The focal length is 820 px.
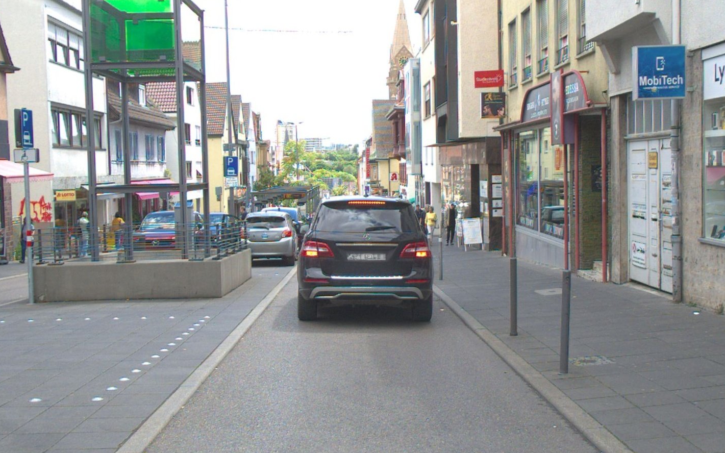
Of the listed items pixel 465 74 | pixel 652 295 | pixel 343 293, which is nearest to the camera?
pixel 343 293

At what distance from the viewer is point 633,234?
1420 centimetres

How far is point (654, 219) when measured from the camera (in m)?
13.3

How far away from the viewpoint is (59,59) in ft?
122

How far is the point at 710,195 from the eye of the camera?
433 inches

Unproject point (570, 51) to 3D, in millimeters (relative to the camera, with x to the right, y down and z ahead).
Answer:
(4325, -3473, 17013)

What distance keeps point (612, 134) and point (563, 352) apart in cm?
698

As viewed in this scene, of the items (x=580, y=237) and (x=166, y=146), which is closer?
(x=580, y=237)

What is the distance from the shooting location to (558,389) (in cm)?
711

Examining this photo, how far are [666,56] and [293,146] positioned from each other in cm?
5384

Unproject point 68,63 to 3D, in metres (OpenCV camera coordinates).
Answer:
(-13.35, -7.08, 37.42)

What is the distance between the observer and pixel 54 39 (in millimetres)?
35513

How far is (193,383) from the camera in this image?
7.26m

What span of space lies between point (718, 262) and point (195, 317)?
720 cm

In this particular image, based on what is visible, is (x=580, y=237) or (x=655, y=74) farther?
(x=580, y=237)

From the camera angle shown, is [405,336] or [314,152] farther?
[314,152]

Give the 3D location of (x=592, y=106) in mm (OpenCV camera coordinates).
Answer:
(4131, -2062, 14739)

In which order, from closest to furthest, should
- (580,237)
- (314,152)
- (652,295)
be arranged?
(652,295) → (580,237) → (314,152)

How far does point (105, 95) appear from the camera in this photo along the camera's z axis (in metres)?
42.0

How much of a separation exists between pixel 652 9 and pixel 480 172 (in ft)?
65.6

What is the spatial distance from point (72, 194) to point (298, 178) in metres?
29.5

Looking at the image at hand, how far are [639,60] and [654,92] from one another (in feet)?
1.53

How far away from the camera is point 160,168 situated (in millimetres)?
53455
